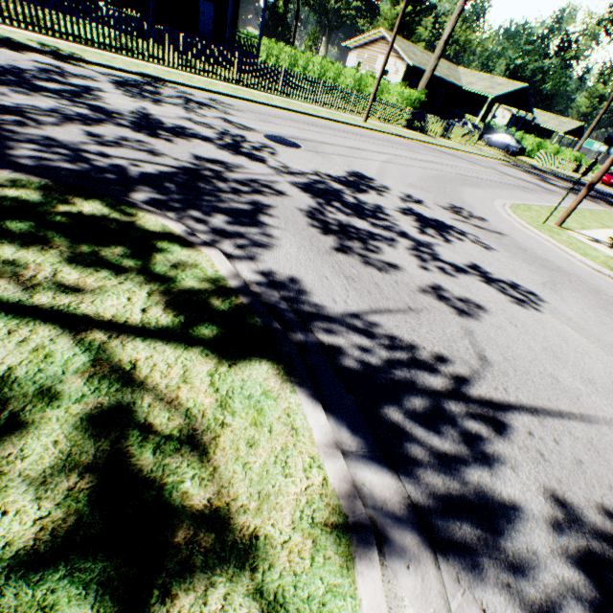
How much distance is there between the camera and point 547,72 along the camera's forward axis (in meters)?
66.9

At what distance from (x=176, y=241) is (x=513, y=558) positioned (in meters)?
3.78

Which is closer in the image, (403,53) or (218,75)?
(218,75)

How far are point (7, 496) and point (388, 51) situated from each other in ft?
67.5

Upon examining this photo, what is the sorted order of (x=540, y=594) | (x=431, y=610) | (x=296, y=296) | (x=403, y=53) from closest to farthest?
(x=431, y=610)
(x=540, y=594)
(x=296, y=296)
(x=403, y=53)

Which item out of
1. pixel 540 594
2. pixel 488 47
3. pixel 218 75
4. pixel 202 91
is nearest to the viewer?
pixel 540 594

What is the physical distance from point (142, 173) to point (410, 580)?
5.42 meters

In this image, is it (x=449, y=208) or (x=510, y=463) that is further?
(x=449, y=208)

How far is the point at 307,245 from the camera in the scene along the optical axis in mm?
4273

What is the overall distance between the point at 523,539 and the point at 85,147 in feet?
22.3

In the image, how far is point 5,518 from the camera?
4.41 ft

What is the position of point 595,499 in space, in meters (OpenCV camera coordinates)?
(2.23, 1.49, 2.37)

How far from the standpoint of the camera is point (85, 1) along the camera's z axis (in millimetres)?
20969

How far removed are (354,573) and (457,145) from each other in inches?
1123

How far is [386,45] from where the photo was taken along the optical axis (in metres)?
34.5

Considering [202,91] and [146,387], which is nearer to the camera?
[146,387]

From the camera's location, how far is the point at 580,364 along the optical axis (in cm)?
388

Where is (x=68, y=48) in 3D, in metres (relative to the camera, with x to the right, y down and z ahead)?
(-7.79, -8.45, 10.03)

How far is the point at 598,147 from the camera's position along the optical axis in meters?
8.30

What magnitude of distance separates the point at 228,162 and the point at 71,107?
10.5 ft

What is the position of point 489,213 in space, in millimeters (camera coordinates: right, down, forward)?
(5395, -2747, 9016)

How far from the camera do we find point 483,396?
2.92 metres

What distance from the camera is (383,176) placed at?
8.81m
